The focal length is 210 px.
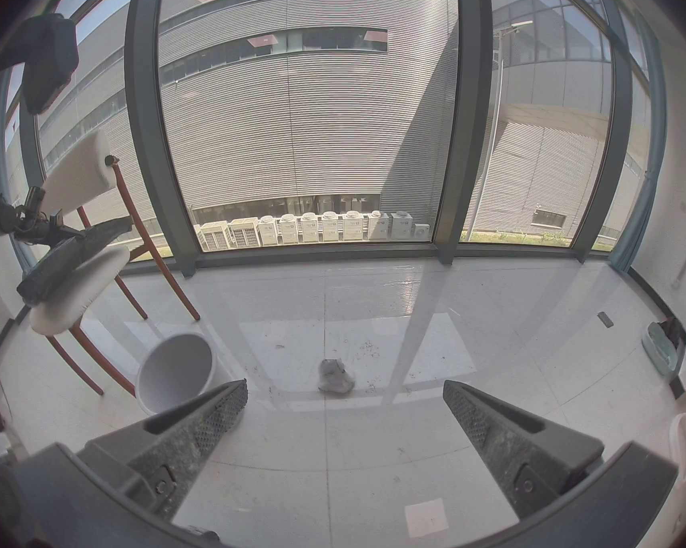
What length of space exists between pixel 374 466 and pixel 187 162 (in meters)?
1.44

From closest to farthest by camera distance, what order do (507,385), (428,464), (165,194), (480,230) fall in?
(428,464) → (507,385) → (165,194) → (480,230)

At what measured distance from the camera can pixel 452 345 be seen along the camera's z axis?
680mm

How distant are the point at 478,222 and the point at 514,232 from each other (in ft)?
1.13

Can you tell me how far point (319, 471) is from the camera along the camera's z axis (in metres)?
0.39

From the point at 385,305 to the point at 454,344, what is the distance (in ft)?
1.03

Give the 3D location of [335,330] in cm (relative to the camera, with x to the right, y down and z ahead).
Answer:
(-2.8, 21.0, 76.0)

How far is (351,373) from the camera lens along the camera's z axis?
2.023ft

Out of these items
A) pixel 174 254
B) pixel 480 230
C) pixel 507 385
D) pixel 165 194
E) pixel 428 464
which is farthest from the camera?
pixel 480 230

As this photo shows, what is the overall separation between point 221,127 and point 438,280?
128.4cm

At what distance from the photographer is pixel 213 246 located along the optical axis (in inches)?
44.05

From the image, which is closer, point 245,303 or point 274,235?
point 245,303

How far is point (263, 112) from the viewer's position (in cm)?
76.5

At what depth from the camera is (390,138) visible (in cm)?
86.6

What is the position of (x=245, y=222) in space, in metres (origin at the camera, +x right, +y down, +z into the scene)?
(-0.533, -0.283, 1.061)

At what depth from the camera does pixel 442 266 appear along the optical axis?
107.7 cm

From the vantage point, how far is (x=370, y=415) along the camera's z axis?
509 millimetres

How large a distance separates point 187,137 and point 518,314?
1802 mm

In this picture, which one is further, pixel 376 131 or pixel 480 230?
pixel 480 230

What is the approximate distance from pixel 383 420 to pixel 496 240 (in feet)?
4.41

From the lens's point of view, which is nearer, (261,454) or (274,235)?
(261,454)

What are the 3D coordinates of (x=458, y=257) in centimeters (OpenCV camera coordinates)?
(69.9, -10.4, 115.5)

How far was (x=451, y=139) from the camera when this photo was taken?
2.806ft
